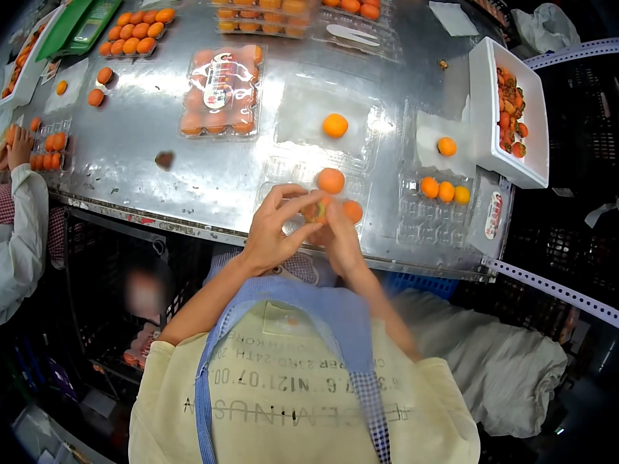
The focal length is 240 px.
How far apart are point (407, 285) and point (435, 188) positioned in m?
0.984

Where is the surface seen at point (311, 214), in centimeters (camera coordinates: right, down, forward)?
(0.2, -2.5, 33.0)

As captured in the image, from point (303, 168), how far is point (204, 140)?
217 millimetres

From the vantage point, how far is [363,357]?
0.213 m

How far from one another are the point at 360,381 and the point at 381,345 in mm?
67

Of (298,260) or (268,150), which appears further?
(268,150)

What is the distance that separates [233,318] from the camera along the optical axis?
0.710 ft

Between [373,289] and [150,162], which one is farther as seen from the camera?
[150,162]

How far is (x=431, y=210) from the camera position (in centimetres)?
51.4

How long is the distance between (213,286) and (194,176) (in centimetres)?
24.9

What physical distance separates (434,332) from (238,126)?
101.2cm

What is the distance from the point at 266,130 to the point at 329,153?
141mm

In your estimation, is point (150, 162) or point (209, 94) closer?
point (209, 94)

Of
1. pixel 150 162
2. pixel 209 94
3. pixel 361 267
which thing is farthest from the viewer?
pixel 150 162

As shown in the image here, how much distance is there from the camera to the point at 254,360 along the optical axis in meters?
0.192

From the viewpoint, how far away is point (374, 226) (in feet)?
1.694

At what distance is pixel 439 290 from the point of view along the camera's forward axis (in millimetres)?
1341

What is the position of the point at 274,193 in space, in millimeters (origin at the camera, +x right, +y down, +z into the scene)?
(-46, -51, 311)

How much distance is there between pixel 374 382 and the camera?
0.606 feet

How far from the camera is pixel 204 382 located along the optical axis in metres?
0.175

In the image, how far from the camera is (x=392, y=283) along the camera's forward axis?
1291 mm

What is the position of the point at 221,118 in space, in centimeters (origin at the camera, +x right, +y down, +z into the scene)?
(-16.8, -21.5, 39.6)

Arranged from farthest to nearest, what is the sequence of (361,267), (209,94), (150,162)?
(150,162), (209,94), (361,267)
